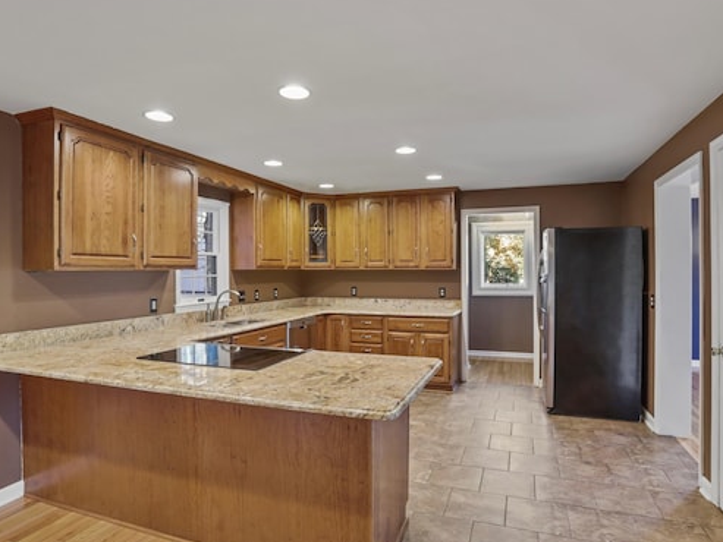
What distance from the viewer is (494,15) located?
5.45ft

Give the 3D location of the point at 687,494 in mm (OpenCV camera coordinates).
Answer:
(1946, 1334, 2691)

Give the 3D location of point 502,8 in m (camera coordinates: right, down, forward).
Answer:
(0.51, -0.94, 1.61)

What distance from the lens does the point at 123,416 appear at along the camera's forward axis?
2.41 metres

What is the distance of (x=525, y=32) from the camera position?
1.78m

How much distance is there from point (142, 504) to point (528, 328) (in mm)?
5652

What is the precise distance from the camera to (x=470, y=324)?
7015 mm

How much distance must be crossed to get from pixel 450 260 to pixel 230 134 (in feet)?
9.66

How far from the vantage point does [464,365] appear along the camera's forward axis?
5460 millimetres

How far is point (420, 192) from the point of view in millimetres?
5338

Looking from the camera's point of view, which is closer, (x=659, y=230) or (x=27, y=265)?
(x=27, y=265)

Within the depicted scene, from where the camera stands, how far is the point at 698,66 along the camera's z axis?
2077 mm

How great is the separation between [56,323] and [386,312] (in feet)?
10.5

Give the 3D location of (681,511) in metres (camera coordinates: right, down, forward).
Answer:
(1.78, 1.34, 2.50)

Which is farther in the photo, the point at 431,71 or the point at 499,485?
the point at 499,485

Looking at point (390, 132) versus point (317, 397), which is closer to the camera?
point (317, 397)

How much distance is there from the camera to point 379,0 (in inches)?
62.3

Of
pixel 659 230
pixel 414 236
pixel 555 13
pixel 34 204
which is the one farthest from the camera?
pixel 414 236

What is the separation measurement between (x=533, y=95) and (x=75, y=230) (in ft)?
9.12

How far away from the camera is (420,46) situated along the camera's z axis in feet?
6.24

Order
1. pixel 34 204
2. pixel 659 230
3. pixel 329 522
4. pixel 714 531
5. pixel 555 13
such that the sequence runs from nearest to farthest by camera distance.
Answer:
pixel 555 13 → pixel 329 522 → pixel 714 531 → pixel 34 204 → pixel 659 230

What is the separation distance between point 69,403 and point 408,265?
3691 millimetres

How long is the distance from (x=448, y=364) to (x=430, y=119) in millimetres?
2933
